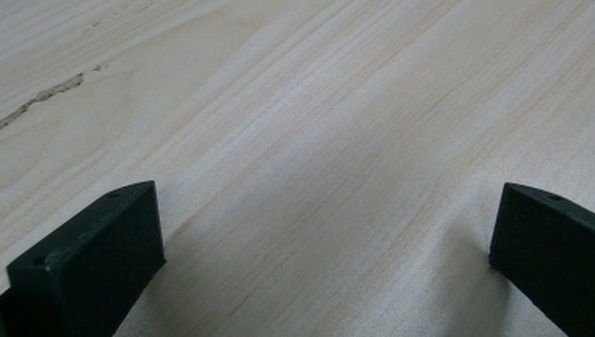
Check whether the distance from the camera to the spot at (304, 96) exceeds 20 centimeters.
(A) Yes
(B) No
(B) No
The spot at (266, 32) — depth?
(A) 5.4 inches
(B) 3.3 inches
(A) 5.4 inches
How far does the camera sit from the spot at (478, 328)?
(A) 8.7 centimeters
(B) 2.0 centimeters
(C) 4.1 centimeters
(A) 8.7 centimeters
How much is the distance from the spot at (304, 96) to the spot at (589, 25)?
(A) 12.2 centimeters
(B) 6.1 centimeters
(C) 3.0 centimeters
(A) 12.2 centimeters
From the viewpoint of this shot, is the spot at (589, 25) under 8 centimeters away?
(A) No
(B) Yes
(A) No
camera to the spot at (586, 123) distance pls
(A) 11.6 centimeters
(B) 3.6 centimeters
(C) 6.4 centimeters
(A) 11.6 centimeters
